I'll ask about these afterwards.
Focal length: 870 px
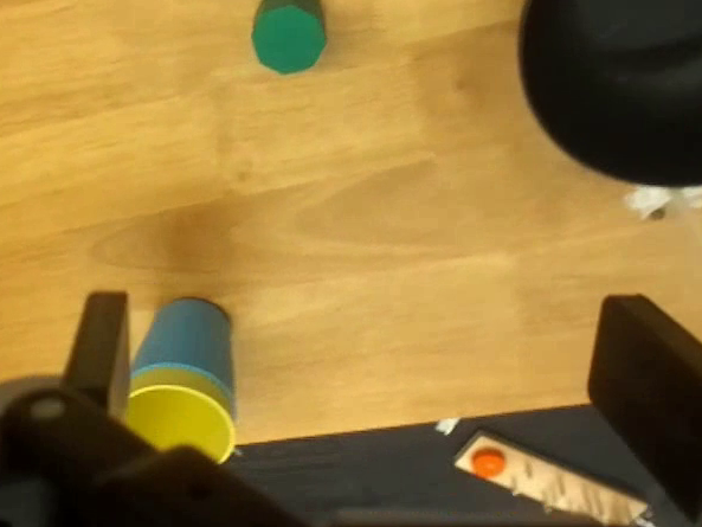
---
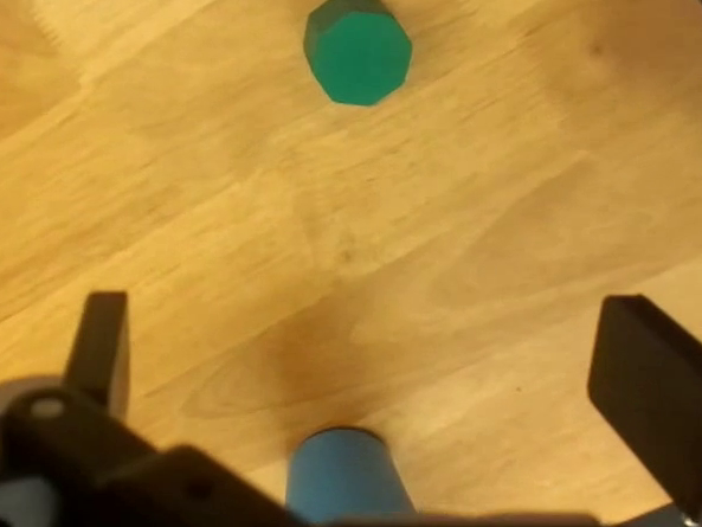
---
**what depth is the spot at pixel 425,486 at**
51.4 cm.

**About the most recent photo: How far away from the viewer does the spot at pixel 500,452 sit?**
50.8 cm.

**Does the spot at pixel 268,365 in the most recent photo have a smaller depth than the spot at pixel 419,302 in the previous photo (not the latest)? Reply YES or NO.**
YES.

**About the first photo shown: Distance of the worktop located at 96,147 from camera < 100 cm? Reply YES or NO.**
YES.

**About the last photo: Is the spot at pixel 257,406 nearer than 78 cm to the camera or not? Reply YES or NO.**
YES.

